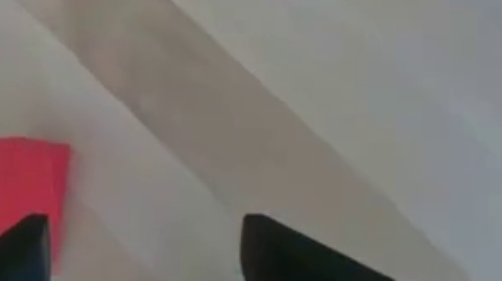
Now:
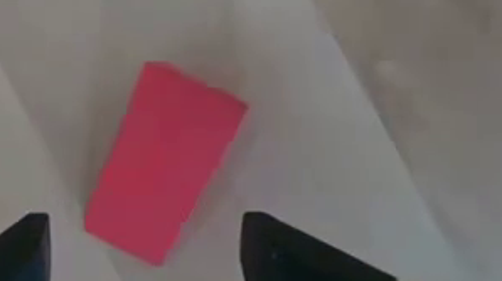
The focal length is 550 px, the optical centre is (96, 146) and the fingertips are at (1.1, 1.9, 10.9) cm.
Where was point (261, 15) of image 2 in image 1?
[63, 90]
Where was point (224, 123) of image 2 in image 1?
[59, 161]
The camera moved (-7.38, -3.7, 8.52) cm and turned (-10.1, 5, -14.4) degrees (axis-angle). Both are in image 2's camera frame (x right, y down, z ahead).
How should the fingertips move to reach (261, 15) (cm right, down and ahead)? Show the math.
Match in image 1: (63, 90)
Lens distortion: small
With the camera's turn undone = (63, 90) rotated by (10.1, -5, 14.4) degrees = (41, -24)
Shift in x = 41 − 261 = -220 px
Pixels from centre = 41 − 96 = -55 px
Depth = (focal length × move right − pixels from centre × move ahead) ÷ shift = (550 × (-7.38) − (-55) × 8.52) ÷ (-220) = (-4059 − (-468.6)) ÷ (-220) = -3590.4 ÷ (-220) = 16.3 cm
Right of the camera = (x − centre x) × depth ÷ focal length = (261 − 96) × 16.3 ÷ 550 = 4.9 cm
Down from the camera = (y − centre y) × depth ÷ focal length = (15 − 146) × 16.3 ÷ 550 = -3.9 cm
Offset = (right, down, depth) − fingertips = (4.9, -3.9, 16.3) − (1.1, 1.9, 10.9) = (3.8, -5.8, 5.4) cm
Between the fingers? no
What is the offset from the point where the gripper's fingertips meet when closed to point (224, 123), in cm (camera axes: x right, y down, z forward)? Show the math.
Match in image 1: (59, 161)
Lens distortion: small
With the camera's turn undone = (59, 161) rotated by (10.1, -5, 14.4) degrees = (20, 48)
Shift in x = 20 − 224 = -204 px
Pixels from centre = 20 − 96 = -76 px
Depth = (focal length × move right − pixels from centre × move ahead) ÷ shift = (550 × (-7.38) − (-76) × 8.52) ÷ (-204) = (-4059 − (-647.52)) ÷ (-204) = -3411.48 ÷ (-204) = 16.7 cm
Right of the camera = (x − centre x) × depth ÷ focal length = (224 − 96) × 16.7 ÷ 550 = 3.9 cm
Down from the camera = (y − centre y) × depth ÷ focal length = (123 − 146) × 16.7 ÷ 550 = -0.7 cm
Offset = (right, down, depth) − fingertips = (3.9, -0.7, 16.7) − (1.1, 1.9, 10.9) = (2.8, -2.6, 5.8) cm
Between the fingers? no
